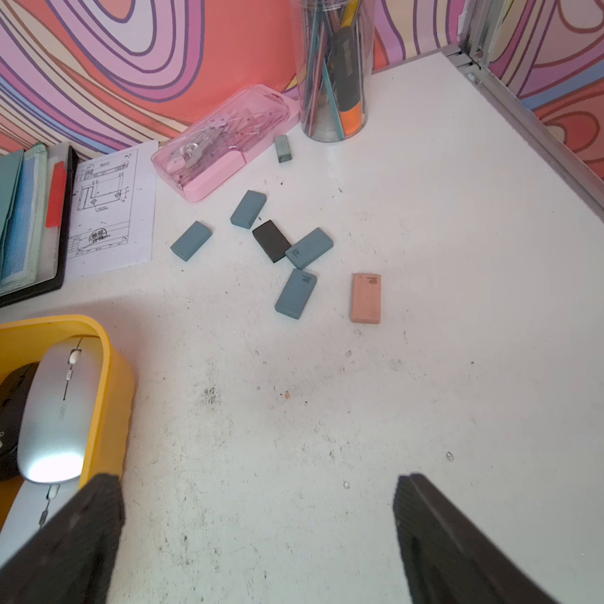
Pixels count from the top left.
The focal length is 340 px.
[request] After going 70 mm forward, am I still short of the grey mouse? Return a boolean.
[reply] True
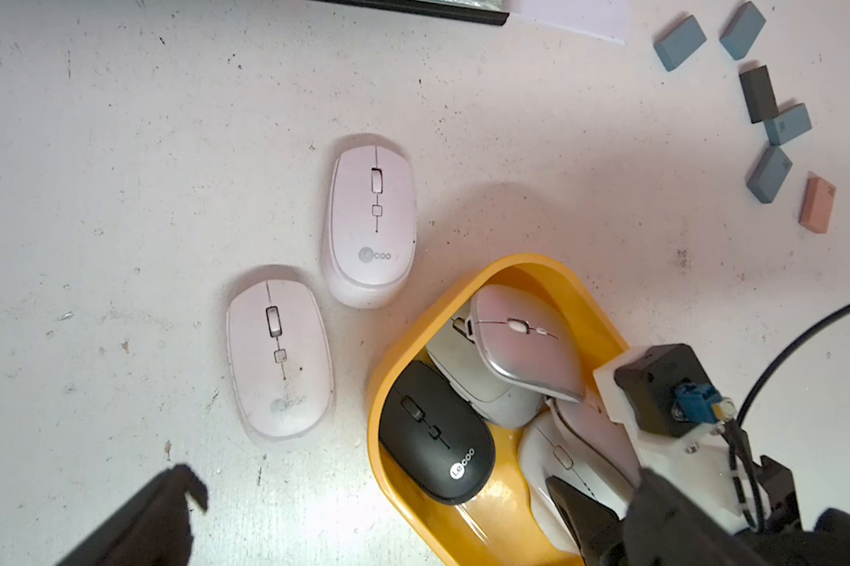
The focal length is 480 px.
[request] After going 200 mm forward, am I still short of the black mouse at <436, 435>? Return a boolean.
[reply] False
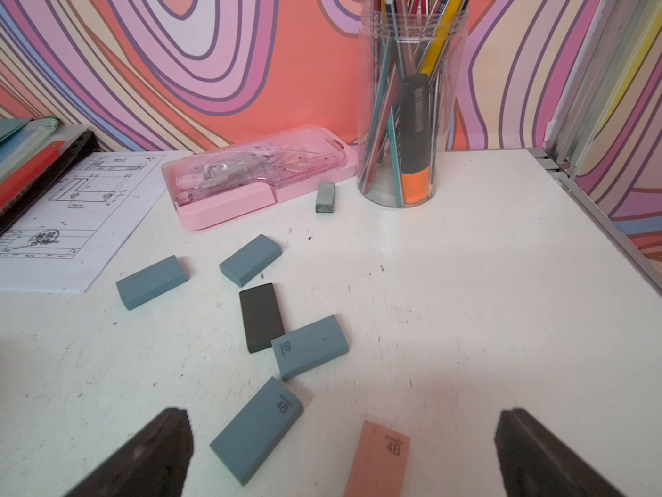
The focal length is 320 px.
[request] After going 150 mm forward, am I still short of the pink case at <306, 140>? Return a boolean.
[reply] True
